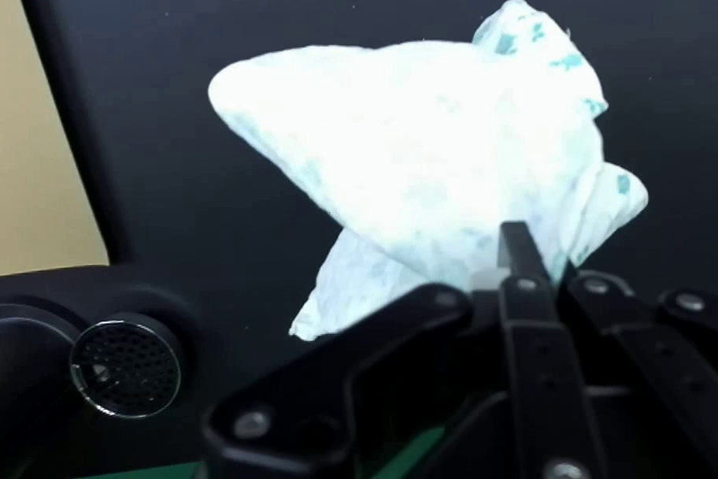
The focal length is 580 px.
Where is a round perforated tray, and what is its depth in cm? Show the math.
Position in the image: (127, 365)
Edges: (69, 361), (182, 370)
Apparent size = sqrt((182 - 69)^2 + (370 - 361)^2) = 113 px
True size: about 9.5 cm
Depth = focal length * true size / apparent size = 580 * 9.5 / 113 = 48.8 cm
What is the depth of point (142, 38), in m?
0.424
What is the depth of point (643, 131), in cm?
44.9
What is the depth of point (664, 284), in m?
0.485
